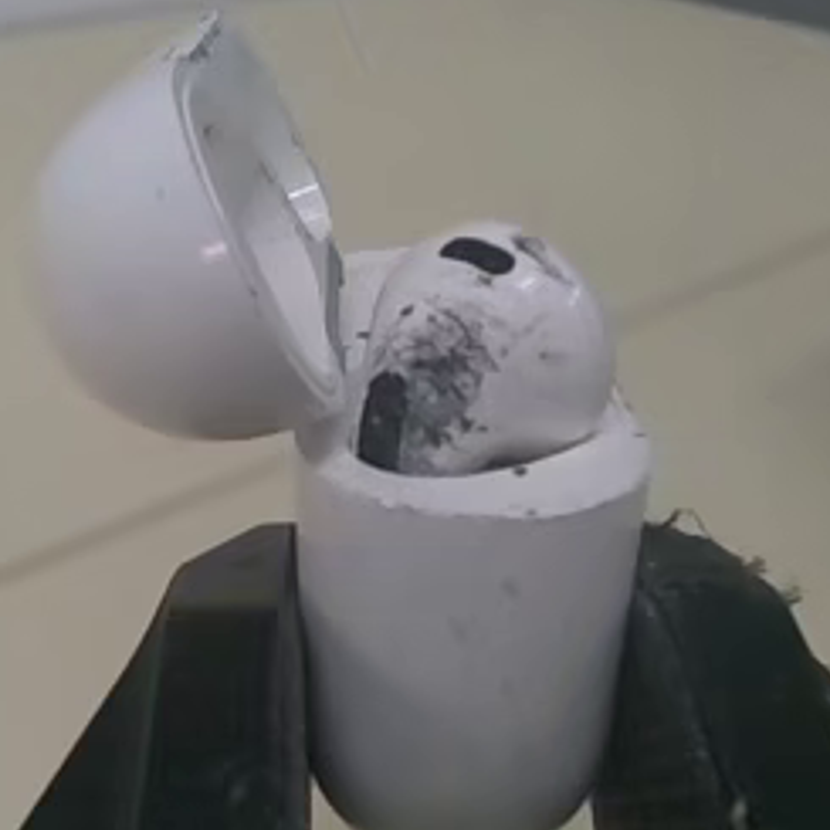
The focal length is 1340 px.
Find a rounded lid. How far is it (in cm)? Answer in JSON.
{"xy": [184, 225], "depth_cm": 6.6}
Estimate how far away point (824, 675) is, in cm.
7.0
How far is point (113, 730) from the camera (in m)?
0.07
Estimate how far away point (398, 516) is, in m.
0.07
